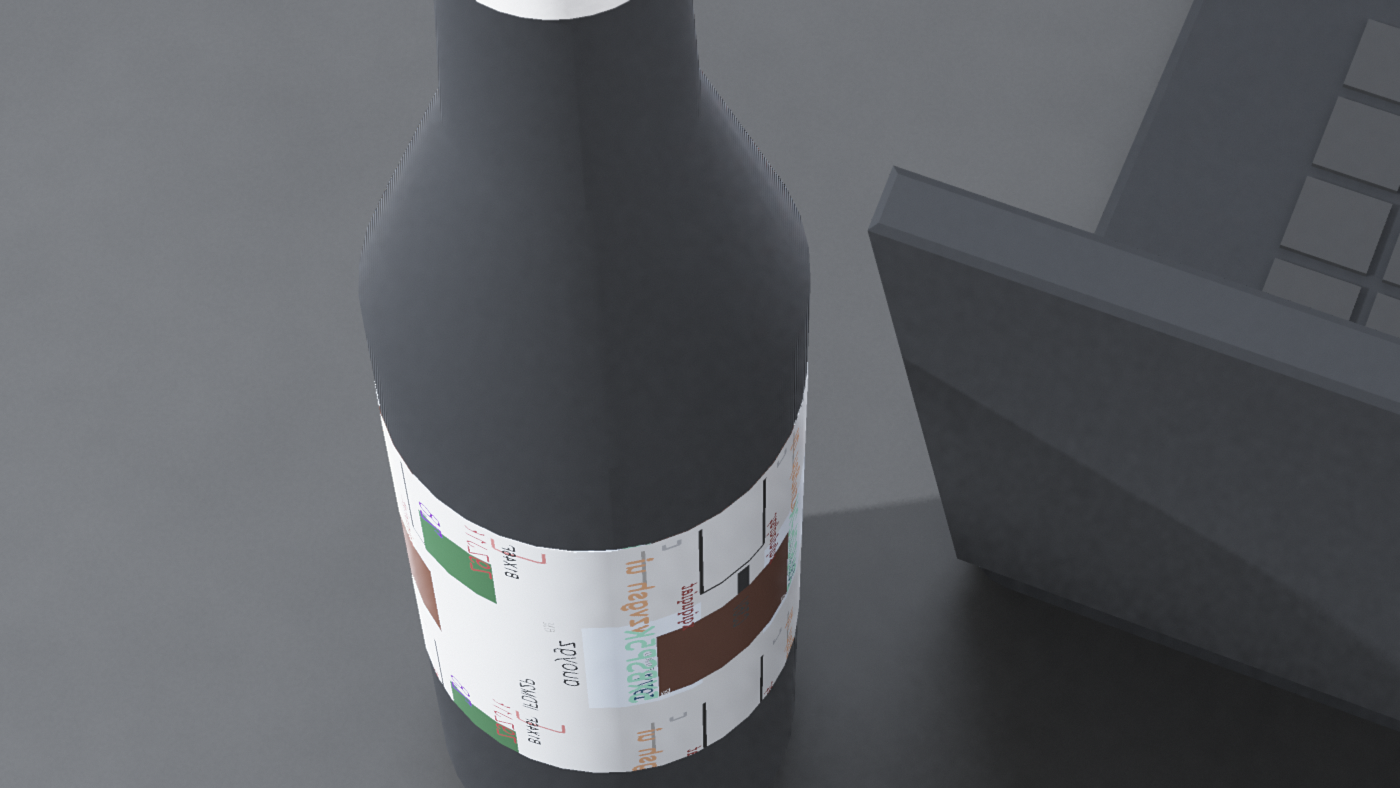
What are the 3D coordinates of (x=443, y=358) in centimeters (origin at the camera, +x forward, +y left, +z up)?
(40.5, 3.2, 0.4)

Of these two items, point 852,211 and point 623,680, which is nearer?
point 623,680

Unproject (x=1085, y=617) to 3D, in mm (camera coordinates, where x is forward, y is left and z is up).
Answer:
(551, -66, -38)

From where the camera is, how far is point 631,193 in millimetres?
382

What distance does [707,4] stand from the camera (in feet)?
2.023

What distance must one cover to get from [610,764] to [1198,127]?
0.177 meters

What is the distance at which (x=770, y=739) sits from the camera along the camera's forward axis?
1.703 ft

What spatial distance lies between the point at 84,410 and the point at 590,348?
202mm

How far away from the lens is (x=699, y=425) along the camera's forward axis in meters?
0.410

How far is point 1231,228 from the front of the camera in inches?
22.66

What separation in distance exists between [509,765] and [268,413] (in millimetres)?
100

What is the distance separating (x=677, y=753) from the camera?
49.3 centimetres

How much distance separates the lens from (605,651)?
45.6 centimetres

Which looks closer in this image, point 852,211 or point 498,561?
point 498,561

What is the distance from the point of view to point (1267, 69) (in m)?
0.593

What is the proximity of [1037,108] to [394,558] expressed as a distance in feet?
0.493

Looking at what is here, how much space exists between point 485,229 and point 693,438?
0.042 meters

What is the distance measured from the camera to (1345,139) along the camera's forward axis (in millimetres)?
584

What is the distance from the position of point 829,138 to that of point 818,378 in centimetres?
5.2

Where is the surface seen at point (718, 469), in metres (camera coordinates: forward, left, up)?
(0.421, -0.002, -0.010)

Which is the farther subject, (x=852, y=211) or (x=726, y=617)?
(x=852, y=211)
